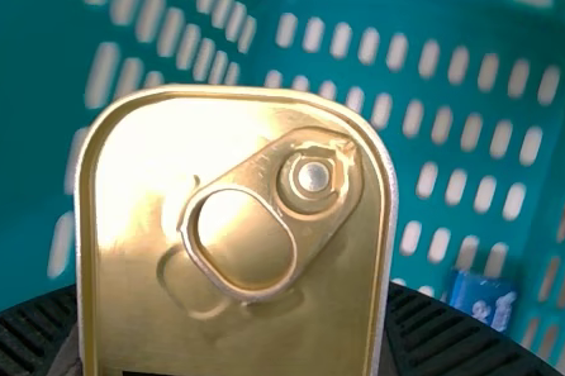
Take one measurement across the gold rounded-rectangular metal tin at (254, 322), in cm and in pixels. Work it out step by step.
Physical size ≈ 5.8 cm
Endpoints: (80, 322), (383, 322)
Size in the image = 383 - 80 = 303 px
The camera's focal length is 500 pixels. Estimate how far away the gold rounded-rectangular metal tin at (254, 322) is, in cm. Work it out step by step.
Depth = focal length × physical size / size in the image = 500 × 5.8 / 303 = 9.6 cm
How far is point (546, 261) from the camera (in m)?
0.28
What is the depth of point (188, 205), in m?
0.09
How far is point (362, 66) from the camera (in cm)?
31.2
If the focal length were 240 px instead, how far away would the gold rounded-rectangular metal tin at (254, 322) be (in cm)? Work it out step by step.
Depth = focal length × physical size / size in the image = 240 × 5.8 / 303 = 4.6 cm
